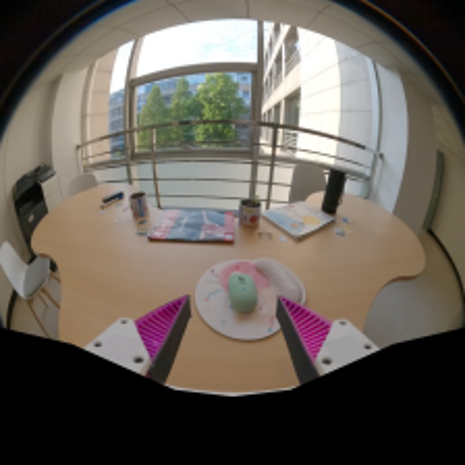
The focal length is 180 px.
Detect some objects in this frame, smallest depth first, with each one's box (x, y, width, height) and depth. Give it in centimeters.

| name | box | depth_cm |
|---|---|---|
| white round plate | [195, 259, 85, 81] | 38.3 |
| white computer mouse | [253, 257, 52, 48] | 39.1 |
| tin can | [239, 199, 23, 29] | 58.3 |
| red gray magazine | [147, 210, 88, 33] | 61.0 |
| tin can | [129, 191, 18, 27] | 63.0 |
| black cylindrical bottle | [322, 170, 25, 44] | 68.9 |
| white chair | [289, 164, 37, 39] | 141.1 |

